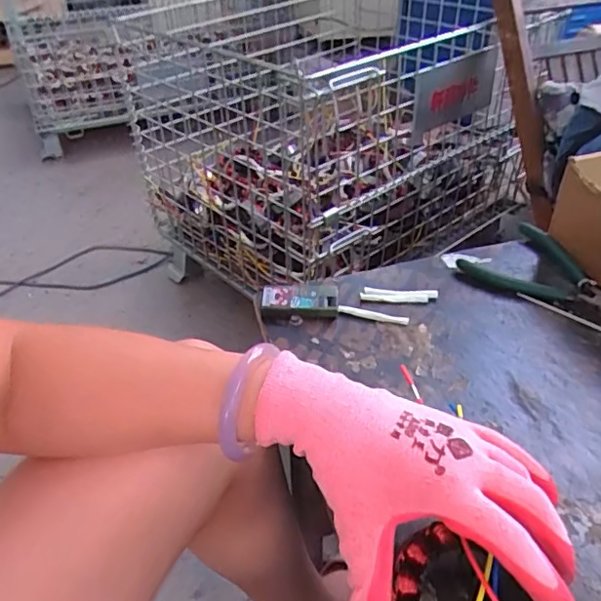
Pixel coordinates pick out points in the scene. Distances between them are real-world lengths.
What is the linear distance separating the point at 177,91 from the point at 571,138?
2.575 ft

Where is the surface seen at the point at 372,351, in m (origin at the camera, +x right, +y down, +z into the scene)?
(0.059, 0.042, 0.463)

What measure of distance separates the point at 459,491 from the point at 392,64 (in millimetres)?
1459

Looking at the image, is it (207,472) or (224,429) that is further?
(207,472)

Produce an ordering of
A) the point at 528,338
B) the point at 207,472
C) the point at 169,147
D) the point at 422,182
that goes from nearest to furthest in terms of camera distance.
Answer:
the point at 207,472
the point at 528,338
the point at 422,182
the point at 169,147

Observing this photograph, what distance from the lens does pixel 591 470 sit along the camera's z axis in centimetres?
37.6

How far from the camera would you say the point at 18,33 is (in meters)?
1.845

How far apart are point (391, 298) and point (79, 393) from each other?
28.3 cm

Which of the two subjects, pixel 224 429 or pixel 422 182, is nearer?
pixel 224 429

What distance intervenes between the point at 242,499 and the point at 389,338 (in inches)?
6.89

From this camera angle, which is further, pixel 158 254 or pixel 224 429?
pixel 158 254

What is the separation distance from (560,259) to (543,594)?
0.364m

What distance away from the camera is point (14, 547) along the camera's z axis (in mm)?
352

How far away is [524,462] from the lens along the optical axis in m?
0.313

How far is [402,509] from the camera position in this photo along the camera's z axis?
0.918ft

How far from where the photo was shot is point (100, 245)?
5.423 ft

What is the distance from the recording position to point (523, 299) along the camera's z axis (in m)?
0.513

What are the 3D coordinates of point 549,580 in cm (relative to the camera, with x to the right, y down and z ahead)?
(11.4, 12.8, 26.0)

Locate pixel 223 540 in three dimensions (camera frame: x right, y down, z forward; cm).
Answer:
(-6.2, 19.3, 45.7)

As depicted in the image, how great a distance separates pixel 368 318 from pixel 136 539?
0.250 meters

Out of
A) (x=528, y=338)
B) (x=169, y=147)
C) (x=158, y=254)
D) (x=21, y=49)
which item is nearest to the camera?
(x=528, y=338)

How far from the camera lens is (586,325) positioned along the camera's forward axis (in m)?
0.483

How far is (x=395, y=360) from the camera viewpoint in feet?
1.495
